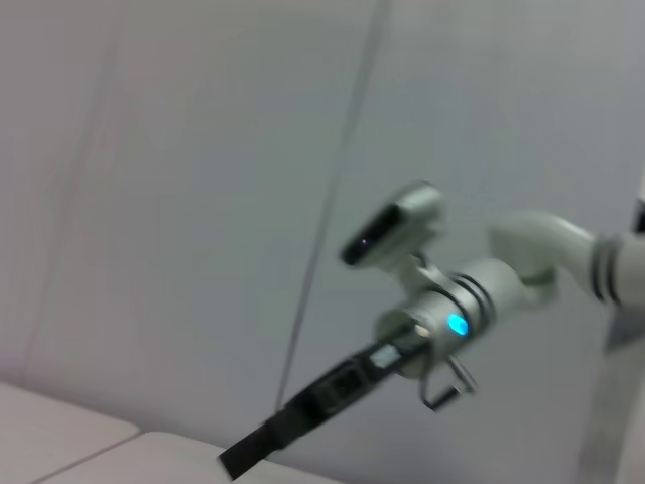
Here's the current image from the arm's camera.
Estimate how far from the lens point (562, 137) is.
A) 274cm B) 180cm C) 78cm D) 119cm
C

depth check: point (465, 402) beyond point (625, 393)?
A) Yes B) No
B

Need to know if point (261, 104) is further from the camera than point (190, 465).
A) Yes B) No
A

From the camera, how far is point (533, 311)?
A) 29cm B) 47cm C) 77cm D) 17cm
C

